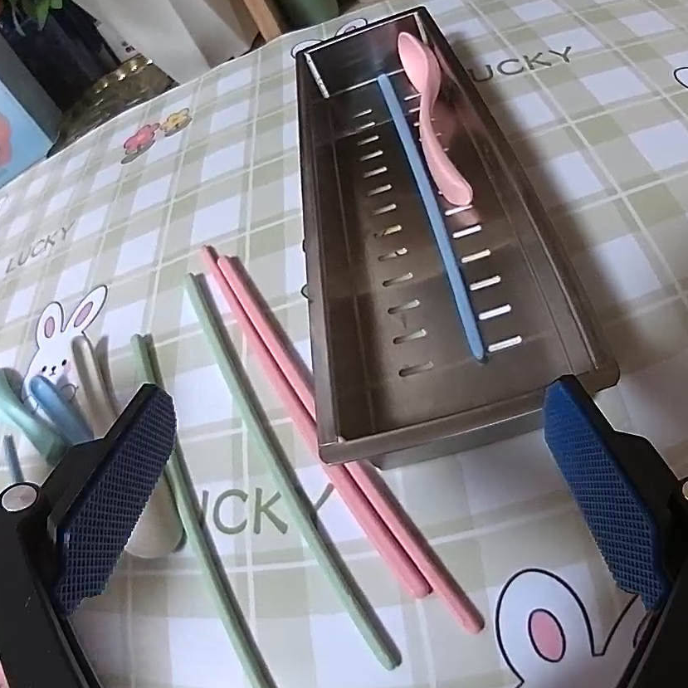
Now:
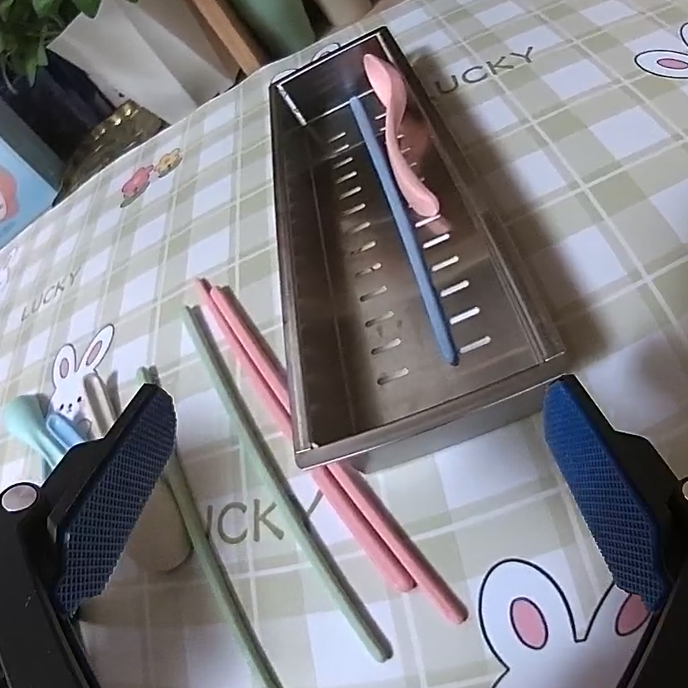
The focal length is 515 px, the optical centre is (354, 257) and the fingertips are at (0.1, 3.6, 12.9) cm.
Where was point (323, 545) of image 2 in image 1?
[330, 542]
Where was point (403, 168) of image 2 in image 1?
[438, 153]
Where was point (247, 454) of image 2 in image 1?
[251, 438]
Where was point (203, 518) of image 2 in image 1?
[198, 504]
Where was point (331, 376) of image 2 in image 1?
[351, 361]
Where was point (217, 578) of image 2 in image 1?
[211, 570]
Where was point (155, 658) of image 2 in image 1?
[136, 650]
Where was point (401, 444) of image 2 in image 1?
[428, 443]
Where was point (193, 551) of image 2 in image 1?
[185, 539]
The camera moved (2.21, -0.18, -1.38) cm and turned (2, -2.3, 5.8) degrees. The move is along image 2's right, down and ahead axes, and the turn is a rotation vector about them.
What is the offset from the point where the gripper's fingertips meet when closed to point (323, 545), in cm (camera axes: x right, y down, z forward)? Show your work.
In image 1: (330, 542)
Lens distortion: too large to triangulate
Estimated depth ≈ 18.2 cm
Right of the camera ≈ -1.2 cm
Down from the camera ≈ 11.5 cm
Offset = (right, down, depth) - fingertips = (-1.2, 11.5, 18.2) - (0.1, 3.6, 12.9) = (-1.3, 7.9, 5.3) cm
Between the fingers? no
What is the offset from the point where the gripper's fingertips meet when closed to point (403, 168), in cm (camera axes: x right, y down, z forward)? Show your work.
In image 1: (438, 153)
Lens distortion: small
With the camera's turn undone = (438, 153) rotated by (-2, 2.3, -5.8) degrees = (449, 162)
Disparity in x = 449 - 403 = 46 px
Pixels from centre = 449 - 354 = 95 px
Depth = (focal length * move right - pixels from centre * move ahead) / disparity = (515 * 2.21 - 95 * (-1.38)) / 46 = (1138.15 - (-131.1)) / 46 = 1269.25 / 46 = 27.6 cm
Right of the camera = (x - centre x) * depth / focal length = (403 - 354) * 27.6 / 515 = 2.6 cm
Down from the camera = (y - centre y) * depth / focal length = (168 - 257) * 27.6 / 515 = -4.8 cm
Offset = (right, down, depth) - fingertips = (2.6, -4.8, 27.6) - (0.1, 3.6, 12.9) = (2.5, -8.4, 14.7) cm
Between the fingers? no
